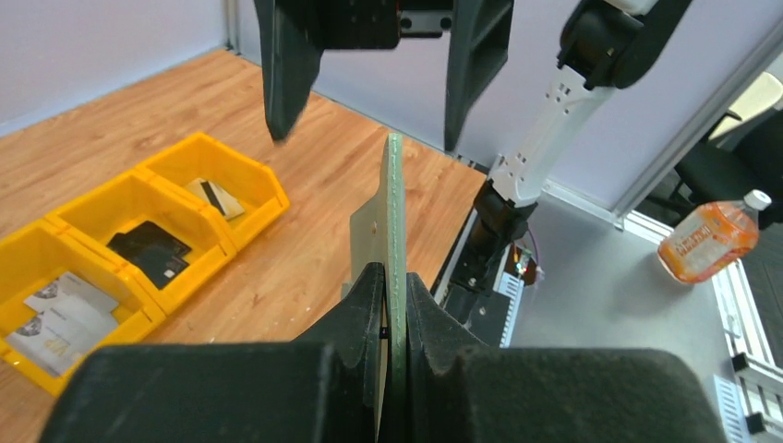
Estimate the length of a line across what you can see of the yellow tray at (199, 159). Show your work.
True size ≈ 18.5 cm
Edge pixels: (174, 146), (271, 223)
Size in the image = √((271 − 174)² + (223 − 146)²) = 124 px
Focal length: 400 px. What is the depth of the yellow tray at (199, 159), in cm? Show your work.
Depth = focal length × true size ÷ size in the image = 400 × 18.5 ÷ 124 = 59.7 cm
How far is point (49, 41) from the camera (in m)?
0.639
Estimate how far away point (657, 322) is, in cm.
69.6
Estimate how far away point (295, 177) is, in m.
0.719
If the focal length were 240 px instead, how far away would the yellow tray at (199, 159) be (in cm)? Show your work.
Depth = focal length × true size ÷ size in the image = 240 × 18.5 ÷ 124 = 35.8 cm
